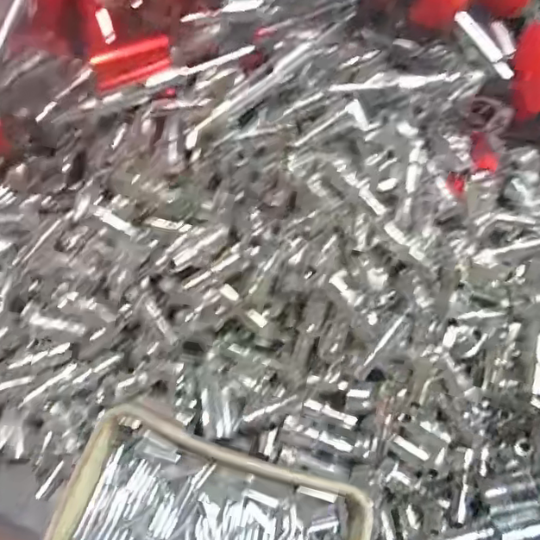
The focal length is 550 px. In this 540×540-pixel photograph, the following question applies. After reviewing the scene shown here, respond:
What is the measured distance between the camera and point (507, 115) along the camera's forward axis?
18.02 inches

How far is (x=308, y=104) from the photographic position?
1.331 feet

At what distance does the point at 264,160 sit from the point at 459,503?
0.283 m

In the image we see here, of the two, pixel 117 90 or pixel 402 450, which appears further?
pixel 117 90

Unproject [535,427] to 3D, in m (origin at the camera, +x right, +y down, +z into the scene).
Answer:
(0.189, 0.115, 0.401)

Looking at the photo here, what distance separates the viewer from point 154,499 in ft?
1.241

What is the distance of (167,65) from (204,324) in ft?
0.669

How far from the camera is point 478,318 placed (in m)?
0.395

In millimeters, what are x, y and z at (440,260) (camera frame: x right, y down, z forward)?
(114, -4, 389)

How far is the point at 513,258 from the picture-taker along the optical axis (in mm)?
415

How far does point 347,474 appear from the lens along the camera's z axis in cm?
39.0

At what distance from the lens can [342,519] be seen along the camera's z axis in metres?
0.377

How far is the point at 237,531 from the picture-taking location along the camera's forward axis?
0.376 m

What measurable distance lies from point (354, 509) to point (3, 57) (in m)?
0.447

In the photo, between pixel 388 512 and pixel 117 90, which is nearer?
pixel 388 512

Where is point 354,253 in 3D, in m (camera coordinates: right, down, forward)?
(0.056, -0.009, 0.379)

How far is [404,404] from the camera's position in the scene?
38.7 centimetres

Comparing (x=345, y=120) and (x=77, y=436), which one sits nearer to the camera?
(x=77, y=436)

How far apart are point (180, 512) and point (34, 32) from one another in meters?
0.392

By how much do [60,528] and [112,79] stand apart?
0.336 meters
